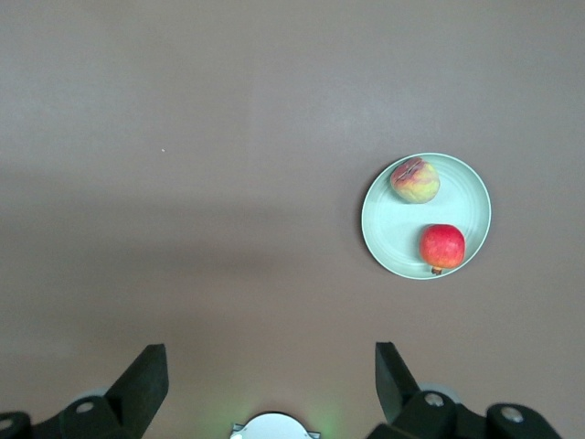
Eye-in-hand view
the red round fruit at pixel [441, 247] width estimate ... 6.9 cm
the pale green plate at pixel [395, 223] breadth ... 22.4 cm
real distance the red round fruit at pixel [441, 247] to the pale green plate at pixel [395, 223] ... 9.5 cm
